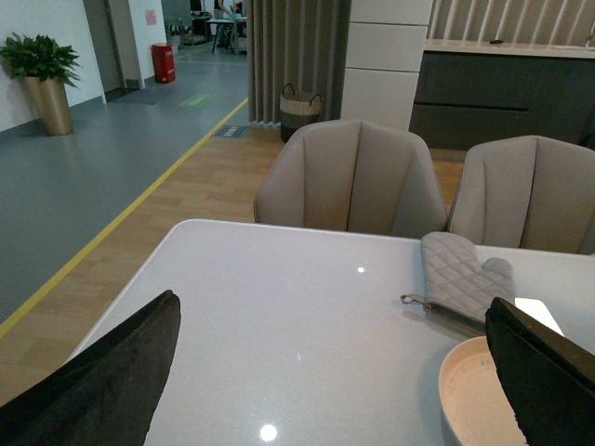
> Do you think the point at (116, 366) or the point at (575, 302) is closer to the camera?
[A] the point at (116, 366) [B] the point at (575, 302)
A
> From where this photo was taken, how far away is the point at (370, 341)?
[A] 0.341 meters [B] 0.545 meters
B
> Estimate the distance between the camera and the point at (559, 383).
[A] 0.075 meters [B] 0.131 meters
A
> How far away does the point at (223, 325) sit from the point where this was shot?
[A] 4.249 meters [B] 0.568 meters [C] 1.111 meters [D] 2.173 meters
B
> What distance separates the point at (559, 383) from the point at (116, 366)?
[A] 0.089 meters [B] 0.041 meters
A
> What distance separates the point at (549, 333) from the camera?
[A] 0.184 meters [B] 0.017 meters [C] 0.038 meters [D] 0.084 meters
D
